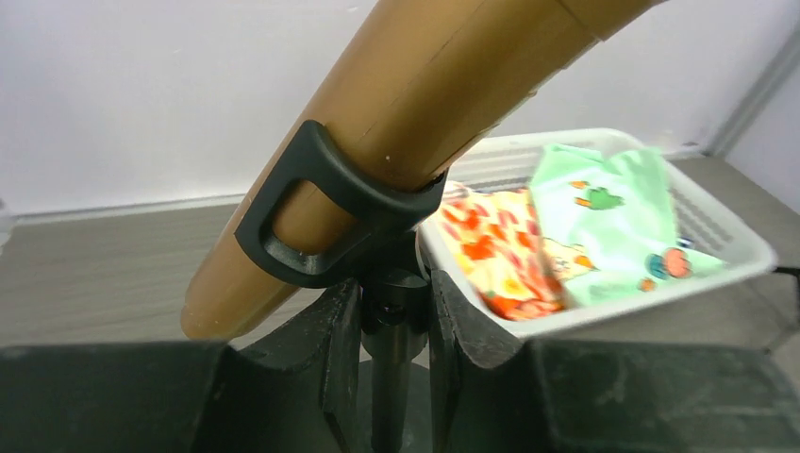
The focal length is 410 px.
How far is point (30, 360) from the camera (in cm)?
3.3
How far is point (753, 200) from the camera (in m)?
0.662
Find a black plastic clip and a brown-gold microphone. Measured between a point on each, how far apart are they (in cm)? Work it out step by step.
Black plastic clip: pixel (387, 209), depth ~ 8.6 cm
Brown-gold microphone: pixel (445, 60), depth ~ 6.7 cm
Difference across the image ~ 2.6 cm
Depth difference = 8.6 - 6.7 = 1.9 cm
Distance = sqrt(difference across the image**2 + depth difference**2) = sqrt(2.6**2 + 1.9**2) = 3.2 cm
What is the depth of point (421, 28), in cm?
6.6
